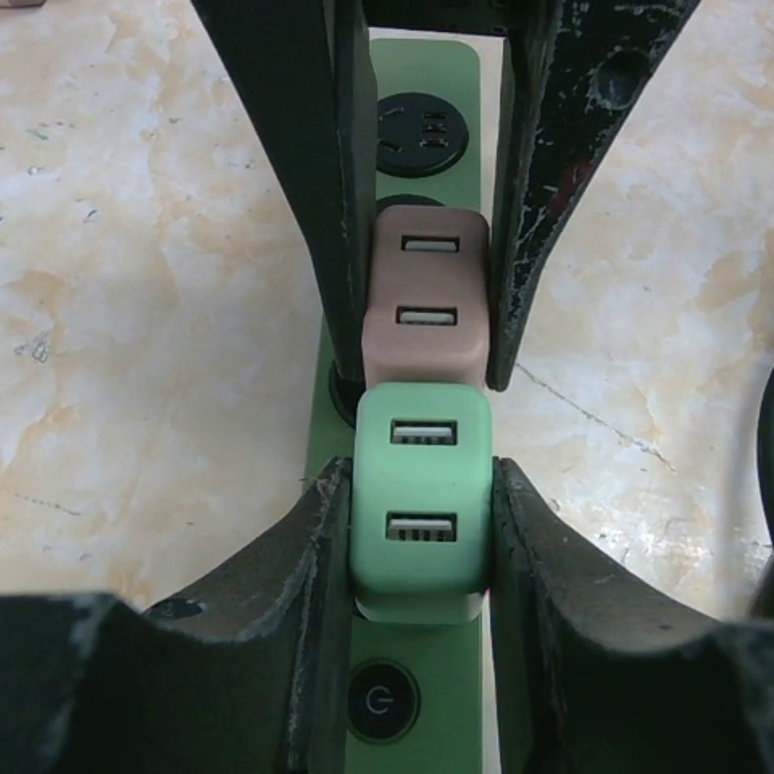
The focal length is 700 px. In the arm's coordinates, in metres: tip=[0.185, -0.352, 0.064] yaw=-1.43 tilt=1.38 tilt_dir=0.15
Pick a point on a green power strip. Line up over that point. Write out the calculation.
Green power strip: pixel (429, 657)
Spot straight below the gripper: (424, 477)
Gap right in the picture ≈ 0.000 m
Gap up in the picture ≈ -0.032 m
Picture right, in the arm's axes = (cos(yaw), sin(yaw)) = (cos(-1.43), sin(-1.43)) = (0.140, -0.990)
Picture up, in the arm's axes = (-sin(yaw), cos(yaw)) = (0.990, 0.140)
Move = gap right · picture right + gap up · picture up = 0.000 · (0.140, -0.990) + (-0.032) · (0.990, 0.140) = (-0.032, -0.004) m
Goal = tip + move = (0.185, -0.352) + (-0.032, -0.004) = (0.153, -0.356) m
Length of the move = √((-0.032)² + (-0.004)²) = 0.032 m
Lined up already (within 0.02 m)? 0.032 ≥ 0.02, so no
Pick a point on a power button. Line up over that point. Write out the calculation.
Power button: pixel (381, 700)
Spot straight below the gripper: (424, 477)
Gap right in the picture ≈ -0.011 m
Gap up in the picture ≈ -0.042 m
Picture right, in the arm's axes = (cos(yaw), sin(yaw)) = (cos(-1.43), sin(-1.43)) = (0.140, -0.990)
Picture up, in the arm's axes = (-sin(yaw), cos(yaw)) = (0.990, 0.140)
Move = gap right · picture right + gap up · picture up = -0.011 · (0.140, -0.990) + (-0.042) · (0.990, 0.140) = (-0.043, 0.005) m
Goal = tip + move = (0.185, -0.352) + (-0.043, 0.005) = (0.142, -0.347) m
Length of the move = √((-0.043)² + 0.005²) = 0.043 m
Lined up already (within 0.02 m)? 0.043 ≥ 0.02, so no
